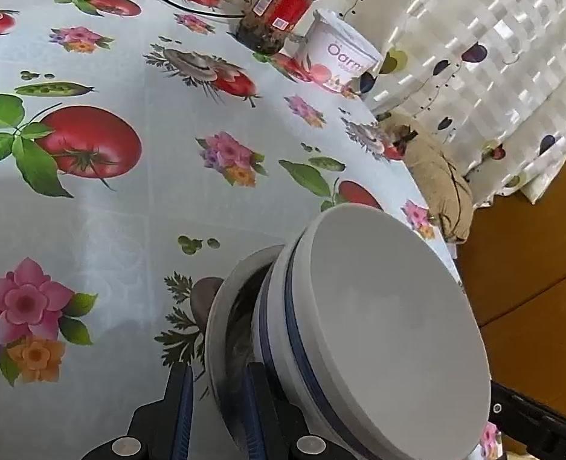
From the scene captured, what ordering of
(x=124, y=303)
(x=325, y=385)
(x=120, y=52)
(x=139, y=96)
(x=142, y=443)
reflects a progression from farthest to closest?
(x=120, y=52) → (x=139, y=96) → (x=124, y=303) → (x=325, y=385) → (x=142, y=443)

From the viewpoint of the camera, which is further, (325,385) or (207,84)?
(207,84)

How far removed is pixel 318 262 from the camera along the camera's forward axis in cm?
12.5

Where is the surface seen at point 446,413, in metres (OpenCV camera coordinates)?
(0.069, 0.069, 0.126)

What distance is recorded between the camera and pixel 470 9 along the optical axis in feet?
1.743

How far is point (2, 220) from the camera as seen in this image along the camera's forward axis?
139 mm

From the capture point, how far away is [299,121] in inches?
14.62

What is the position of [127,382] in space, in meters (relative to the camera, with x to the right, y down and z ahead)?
(-0.064, 0.064, 0.137)

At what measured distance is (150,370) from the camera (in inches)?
5.76

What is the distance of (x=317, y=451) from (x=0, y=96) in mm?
253

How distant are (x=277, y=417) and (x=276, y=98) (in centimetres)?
34.8

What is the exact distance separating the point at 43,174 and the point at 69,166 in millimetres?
17

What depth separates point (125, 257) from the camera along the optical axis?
0.559ft

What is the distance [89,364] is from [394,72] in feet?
2.320

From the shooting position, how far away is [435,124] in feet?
2.830

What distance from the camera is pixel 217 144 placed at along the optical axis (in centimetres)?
26.8

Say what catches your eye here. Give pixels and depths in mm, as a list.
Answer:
- beige cloth (440, 182): 669 mm
- yogurt tub (344, 50): 445 mm
- outermost bowl (219, 321): 133 mm
- flowered tablecloth (95, 236): 166 mm
- red-lidded jar (283, 4): 391 mm

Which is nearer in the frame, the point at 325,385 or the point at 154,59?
the point at 325,385
